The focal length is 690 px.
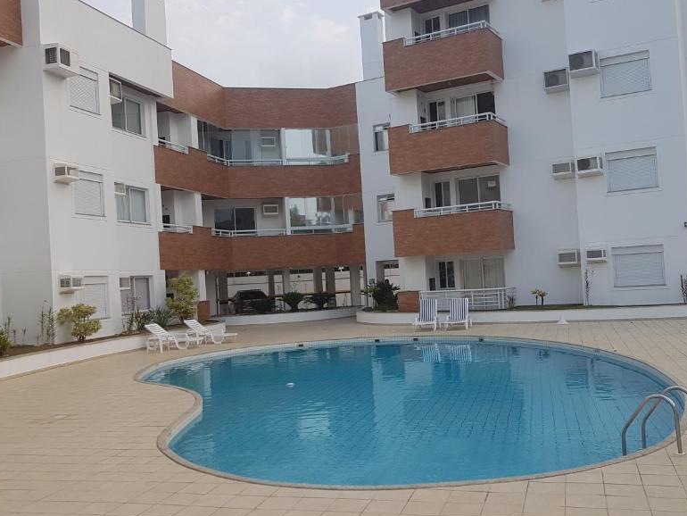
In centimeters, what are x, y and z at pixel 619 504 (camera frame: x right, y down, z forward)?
(218, 194, 536)

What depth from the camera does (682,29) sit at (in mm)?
21044

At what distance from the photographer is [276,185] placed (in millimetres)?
29459

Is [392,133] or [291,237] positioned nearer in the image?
[392,133]

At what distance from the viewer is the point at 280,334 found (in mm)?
22624

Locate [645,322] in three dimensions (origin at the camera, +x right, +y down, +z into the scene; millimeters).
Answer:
(8199, 1755, 18327)

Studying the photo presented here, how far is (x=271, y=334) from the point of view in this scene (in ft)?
74.7

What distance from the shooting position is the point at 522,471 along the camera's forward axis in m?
7.54

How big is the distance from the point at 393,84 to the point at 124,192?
9.89 meters

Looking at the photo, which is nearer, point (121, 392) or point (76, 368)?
point (121, 392)

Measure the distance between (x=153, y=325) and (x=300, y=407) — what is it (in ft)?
31.5

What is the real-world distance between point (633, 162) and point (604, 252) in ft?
9.64

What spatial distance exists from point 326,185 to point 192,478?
23.5 metres

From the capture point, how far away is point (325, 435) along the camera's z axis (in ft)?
32.0

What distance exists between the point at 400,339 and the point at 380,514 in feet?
47.1

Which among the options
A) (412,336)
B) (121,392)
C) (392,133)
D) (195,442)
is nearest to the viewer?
(195,442)

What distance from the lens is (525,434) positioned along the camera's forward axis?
9.13 m

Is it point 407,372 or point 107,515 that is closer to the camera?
point 107,515

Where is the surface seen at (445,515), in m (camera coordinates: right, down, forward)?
(0.81, 2.03, 5.46)

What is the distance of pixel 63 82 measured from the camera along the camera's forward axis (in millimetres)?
19272

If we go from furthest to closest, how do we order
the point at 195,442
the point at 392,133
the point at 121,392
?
the point at 392,133 → the point at 121,392 → the point at 195,442

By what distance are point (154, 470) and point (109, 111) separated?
16201 millimetres

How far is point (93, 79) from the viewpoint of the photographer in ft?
67.8
